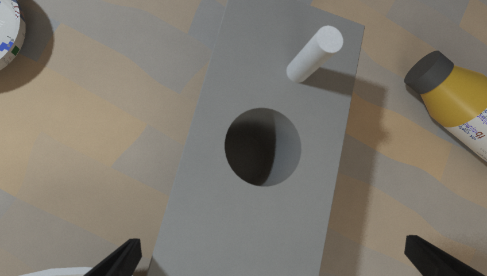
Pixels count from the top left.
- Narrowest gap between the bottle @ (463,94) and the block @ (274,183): 69 millimeters
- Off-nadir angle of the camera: 14 degrees
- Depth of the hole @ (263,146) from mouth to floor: 67 millimeters
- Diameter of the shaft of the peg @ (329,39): 11 millimeters
